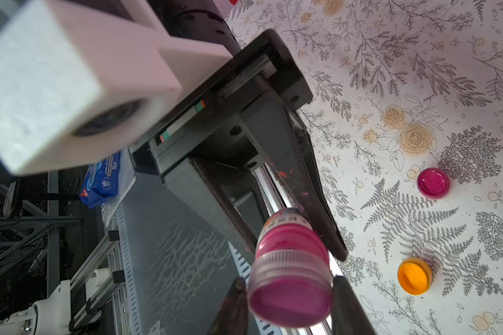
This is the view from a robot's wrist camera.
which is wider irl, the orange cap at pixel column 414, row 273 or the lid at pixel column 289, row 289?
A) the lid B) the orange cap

B

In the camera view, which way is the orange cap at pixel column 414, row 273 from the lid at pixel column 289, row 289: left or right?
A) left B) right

B

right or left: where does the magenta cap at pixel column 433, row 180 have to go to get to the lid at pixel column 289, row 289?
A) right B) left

B

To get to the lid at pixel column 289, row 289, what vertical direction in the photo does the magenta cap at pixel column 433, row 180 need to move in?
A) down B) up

A

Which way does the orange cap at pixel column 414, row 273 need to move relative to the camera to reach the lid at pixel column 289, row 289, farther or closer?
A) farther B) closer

B

